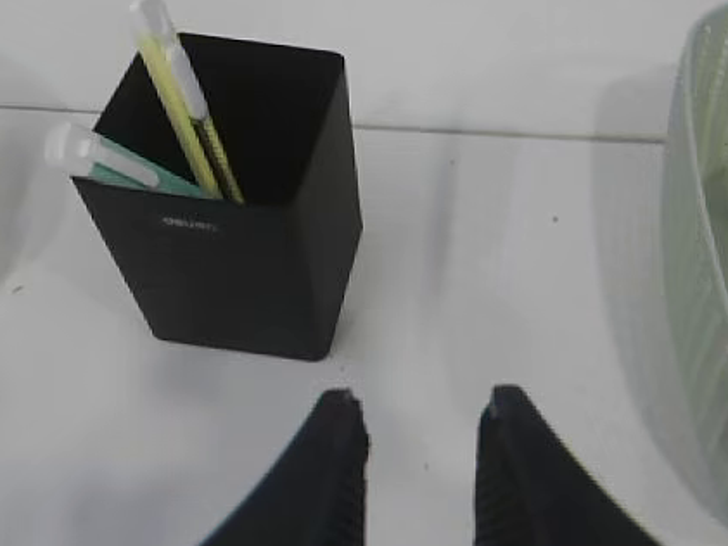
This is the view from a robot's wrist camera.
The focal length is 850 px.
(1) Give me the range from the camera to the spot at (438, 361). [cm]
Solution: 34.1 centimetres.
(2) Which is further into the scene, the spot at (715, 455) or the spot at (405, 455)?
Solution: The spot at (405, 455).
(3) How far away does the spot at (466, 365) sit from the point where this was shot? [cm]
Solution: 33.8 centimetres.
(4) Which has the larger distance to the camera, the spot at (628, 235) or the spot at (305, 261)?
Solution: The spot at (628, 235).
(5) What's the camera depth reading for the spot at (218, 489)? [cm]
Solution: 32.0 centimetres.
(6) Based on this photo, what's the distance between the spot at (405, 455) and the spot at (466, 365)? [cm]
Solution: 4.4 centimetres.
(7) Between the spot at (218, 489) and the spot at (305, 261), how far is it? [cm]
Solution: 9.5 centimetres.
